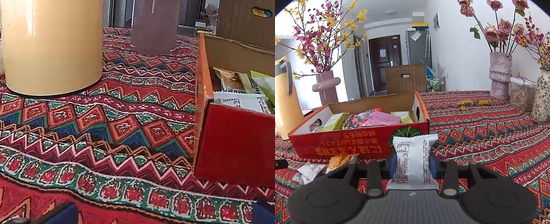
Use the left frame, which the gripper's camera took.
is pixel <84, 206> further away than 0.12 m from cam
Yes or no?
yes

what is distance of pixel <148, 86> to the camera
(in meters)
0.361

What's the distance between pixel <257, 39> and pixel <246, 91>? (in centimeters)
94.2

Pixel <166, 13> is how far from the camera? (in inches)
18.4

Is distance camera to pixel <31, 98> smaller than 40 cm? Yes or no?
yes

